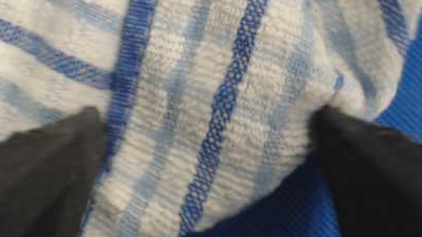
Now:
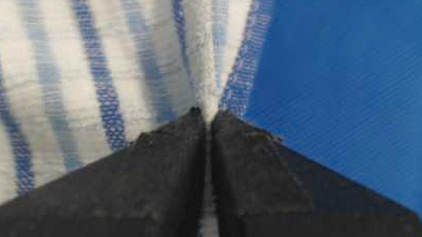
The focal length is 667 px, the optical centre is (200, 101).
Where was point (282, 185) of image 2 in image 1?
on the gripper
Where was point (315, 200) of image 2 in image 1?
on the gripper
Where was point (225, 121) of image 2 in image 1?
on the gripper
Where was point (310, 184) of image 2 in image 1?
on the gripper
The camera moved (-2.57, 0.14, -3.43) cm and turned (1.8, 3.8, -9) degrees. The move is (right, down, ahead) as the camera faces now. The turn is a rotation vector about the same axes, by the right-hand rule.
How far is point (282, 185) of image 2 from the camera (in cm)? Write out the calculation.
Same point in image 1: it moves with the camera, so can't triangulate
Estimated depth ≈ 10.5 cm
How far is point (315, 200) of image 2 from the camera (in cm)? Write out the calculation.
Same point in image 1: it moves with the camera, so can't triangulate
Estimated depth ≈ 9.7 cm
